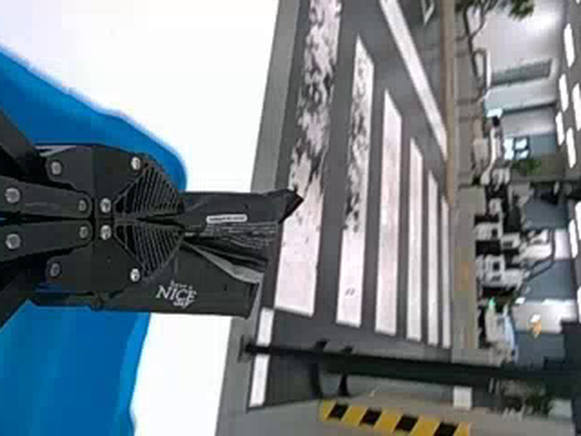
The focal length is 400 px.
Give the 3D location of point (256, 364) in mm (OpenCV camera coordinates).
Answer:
(-147, 646, 1747)

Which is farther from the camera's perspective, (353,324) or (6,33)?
(353,324)

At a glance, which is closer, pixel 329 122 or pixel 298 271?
pixel 298 271

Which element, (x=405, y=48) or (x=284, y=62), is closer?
(x=284, y=62)

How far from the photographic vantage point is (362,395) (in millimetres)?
2687

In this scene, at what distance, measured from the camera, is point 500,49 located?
296.12 inches

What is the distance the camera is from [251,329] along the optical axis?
1734 mm

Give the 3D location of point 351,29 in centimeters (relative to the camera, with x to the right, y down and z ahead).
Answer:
(48.4, -149.3, 309.1)

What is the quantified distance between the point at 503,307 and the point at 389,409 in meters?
6.399

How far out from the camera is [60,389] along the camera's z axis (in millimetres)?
289

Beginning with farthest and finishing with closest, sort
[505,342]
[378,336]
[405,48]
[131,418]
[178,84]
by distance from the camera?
1. [505,342]
2. [405,48]
3. [378,336]
4. [178,84]
5. [131,418]

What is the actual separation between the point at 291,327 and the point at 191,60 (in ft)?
5.665

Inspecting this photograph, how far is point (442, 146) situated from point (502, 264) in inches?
118.77

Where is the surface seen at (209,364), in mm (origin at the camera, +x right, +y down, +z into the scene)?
(-91, 165, 449)

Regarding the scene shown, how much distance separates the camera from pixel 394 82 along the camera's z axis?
13.569 feet

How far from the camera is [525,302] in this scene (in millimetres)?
7414

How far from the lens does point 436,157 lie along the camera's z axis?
18.918 feet

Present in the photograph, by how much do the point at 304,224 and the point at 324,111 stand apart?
0.818m

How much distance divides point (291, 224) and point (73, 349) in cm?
180.0

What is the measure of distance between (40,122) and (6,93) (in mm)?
30

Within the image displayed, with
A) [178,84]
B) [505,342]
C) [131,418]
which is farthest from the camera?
[505,342]

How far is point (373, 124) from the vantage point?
11.136 feet

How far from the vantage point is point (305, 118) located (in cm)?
232.8
